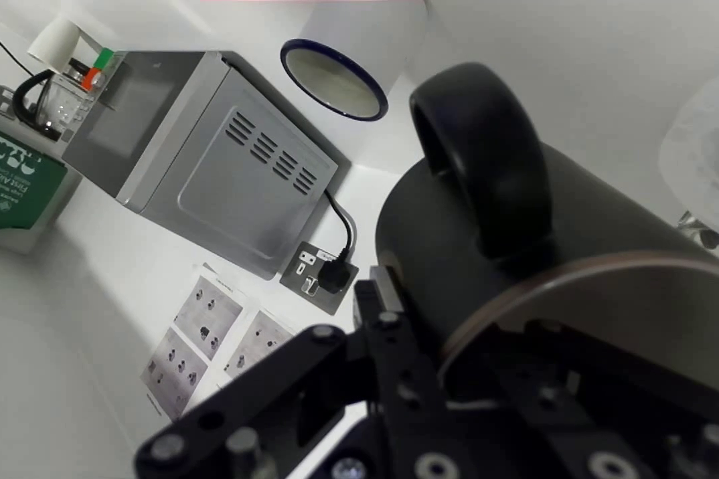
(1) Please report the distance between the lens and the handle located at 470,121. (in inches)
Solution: Roughly 4.6 inches
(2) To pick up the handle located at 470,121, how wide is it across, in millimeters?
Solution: Roughly 22 millimeters
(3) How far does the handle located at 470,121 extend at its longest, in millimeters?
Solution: Roughly 51 millimeters
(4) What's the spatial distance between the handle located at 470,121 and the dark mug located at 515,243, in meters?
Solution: Roughly 0.032 meters
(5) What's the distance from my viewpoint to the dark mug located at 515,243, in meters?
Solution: Roughly 0.121 meters
